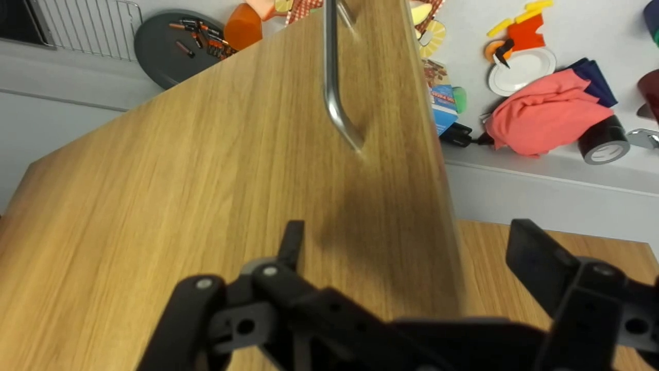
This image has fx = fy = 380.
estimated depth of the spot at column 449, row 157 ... 111 cm
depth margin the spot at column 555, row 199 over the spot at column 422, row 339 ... 104 cm
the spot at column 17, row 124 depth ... 78 cm
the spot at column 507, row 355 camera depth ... 9 cm
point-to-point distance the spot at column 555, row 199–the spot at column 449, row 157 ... 35 cm
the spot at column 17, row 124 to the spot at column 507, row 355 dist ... 99 cm
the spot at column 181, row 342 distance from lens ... 9 cm
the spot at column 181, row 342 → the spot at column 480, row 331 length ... 7 cm
